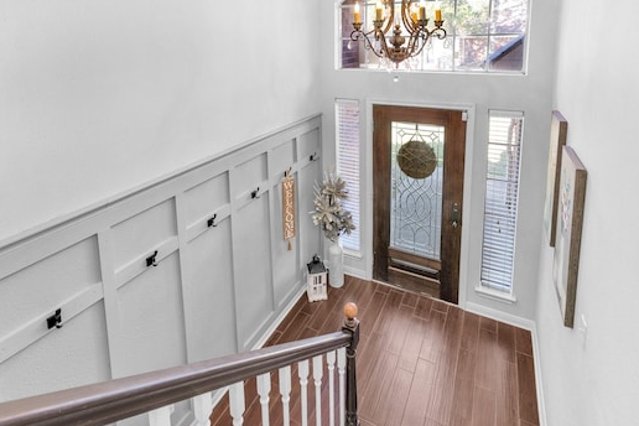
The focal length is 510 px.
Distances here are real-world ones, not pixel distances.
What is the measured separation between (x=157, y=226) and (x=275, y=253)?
1794 mm

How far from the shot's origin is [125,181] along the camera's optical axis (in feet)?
10.00

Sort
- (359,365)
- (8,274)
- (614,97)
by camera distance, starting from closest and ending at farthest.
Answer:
(614,97) < (8,274) < (359,365)

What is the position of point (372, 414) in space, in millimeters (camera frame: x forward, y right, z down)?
(3909, 411, 1570)

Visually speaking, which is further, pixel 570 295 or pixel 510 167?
pixel 510 167

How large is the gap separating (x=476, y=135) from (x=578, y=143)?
214 centimetres

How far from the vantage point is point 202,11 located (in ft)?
11.8

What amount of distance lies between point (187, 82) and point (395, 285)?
3.33m

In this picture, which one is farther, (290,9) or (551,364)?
(290,9)

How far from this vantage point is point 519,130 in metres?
4.65

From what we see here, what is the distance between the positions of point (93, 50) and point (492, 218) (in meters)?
3.79

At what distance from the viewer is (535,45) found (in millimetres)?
4366

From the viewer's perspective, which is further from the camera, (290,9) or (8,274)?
(290,9)

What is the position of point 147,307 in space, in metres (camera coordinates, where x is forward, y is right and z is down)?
(3.32, -1.10, 0.61)

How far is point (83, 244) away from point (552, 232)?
9.66 ft

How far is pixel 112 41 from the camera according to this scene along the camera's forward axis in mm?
2859

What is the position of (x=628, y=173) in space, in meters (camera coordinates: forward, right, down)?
(1.74, 1.08, -0.14)

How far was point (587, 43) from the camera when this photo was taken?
2647 mm

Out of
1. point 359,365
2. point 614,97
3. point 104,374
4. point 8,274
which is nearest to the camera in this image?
point 614,97

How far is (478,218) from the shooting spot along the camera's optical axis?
16.6 feet

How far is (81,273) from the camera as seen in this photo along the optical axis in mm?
2767

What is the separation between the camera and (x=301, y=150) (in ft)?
17.3

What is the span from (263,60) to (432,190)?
214 centimetres
